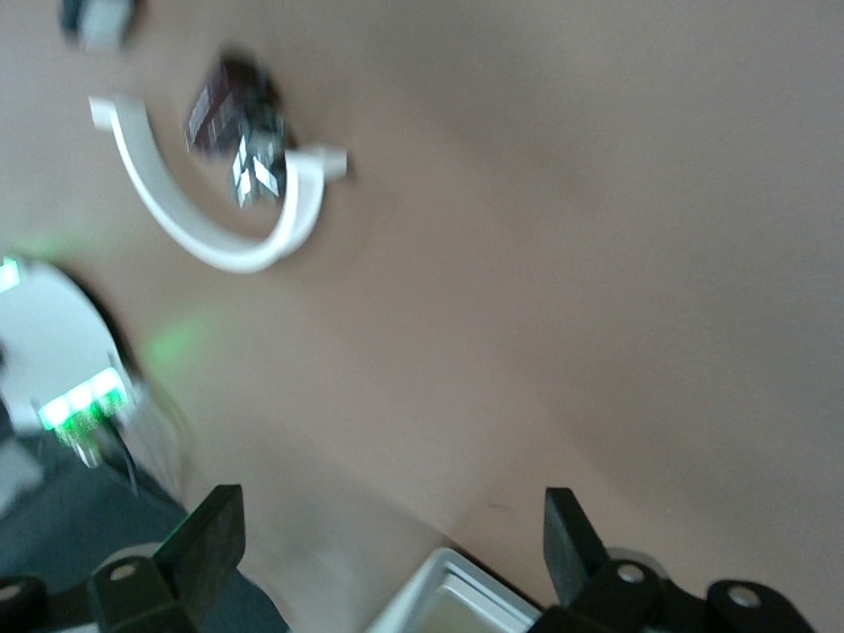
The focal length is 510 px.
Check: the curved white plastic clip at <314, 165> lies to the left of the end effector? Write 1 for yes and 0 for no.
1
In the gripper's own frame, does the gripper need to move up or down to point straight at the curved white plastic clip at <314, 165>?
up
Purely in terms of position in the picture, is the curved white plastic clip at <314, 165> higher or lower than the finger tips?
higher
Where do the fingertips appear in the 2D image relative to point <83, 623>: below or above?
above
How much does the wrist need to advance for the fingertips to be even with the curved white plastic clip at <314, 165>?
about 13.0 cm
